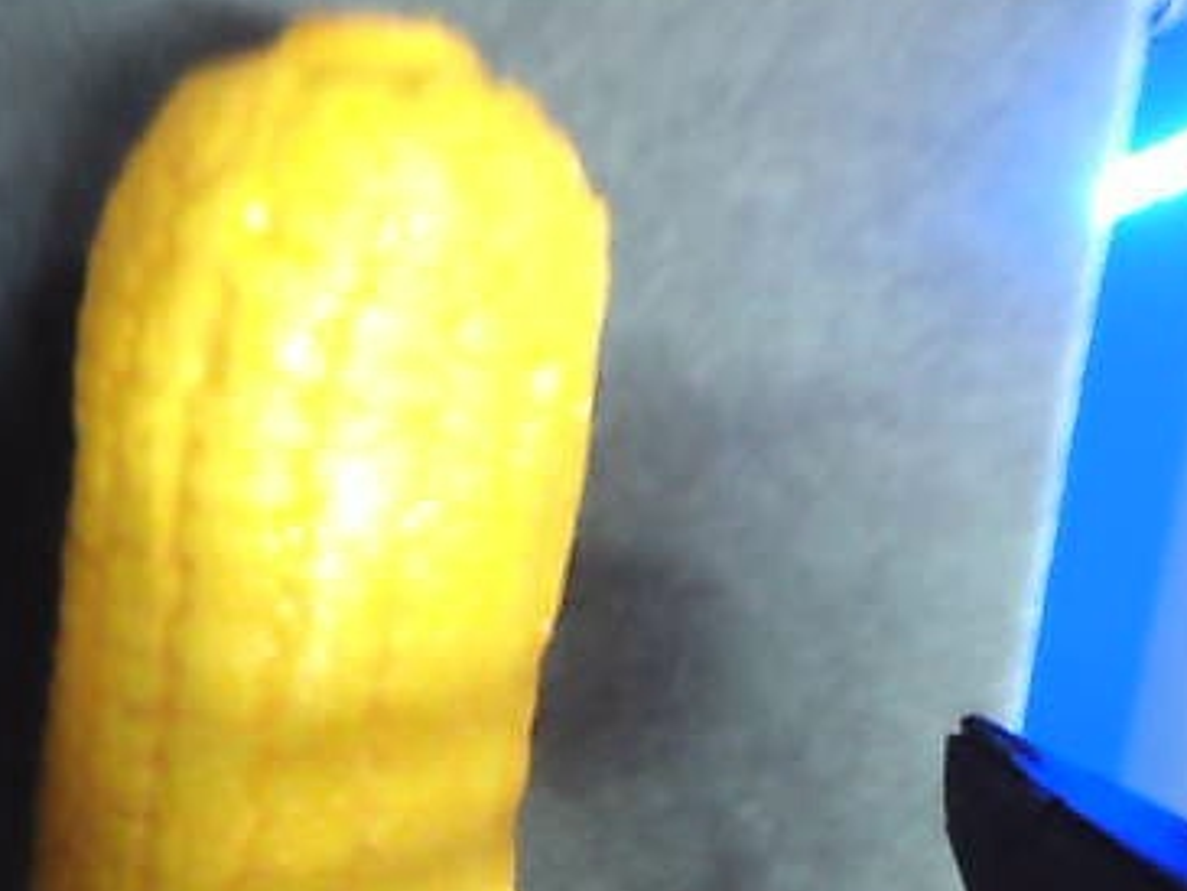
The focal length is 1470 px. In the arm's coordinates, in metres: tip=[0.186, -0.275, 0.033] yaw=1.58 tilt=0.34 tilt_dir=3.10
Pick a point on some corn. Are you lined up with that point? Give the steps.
Corn: at (304, 638)
Going straight down, the gripper lands at: (453, 775)
Error right in the picture: about -0.012 m
Error up in the picture: about 0.015 m
Picture right, in the arm's axes = (cos(yaw), sin(yaw)) = (cos(1.58), sin(1.58)) = (-0.009, 1.000)
Picture up, in the arm's axes = (-sin(yaw), cos(yaw)) = (-1.000, -0.009)
Move = error right * picture right + error up * picture up = -0.012 * (-0.009, 1.000) + 0.015 * (-1.000, -0.009) = (-0.015, -0.012) m
Goal = tip + move = (0.186, -0.275) + (-0.015, -0.012) = (0.171, -0.287) m
Distance to move = sqrt((-0.015)^2 + (-0.012)^2) = 0.019 m
Lined up (within 0.02 m)? 0.019 < 0.02, so yes
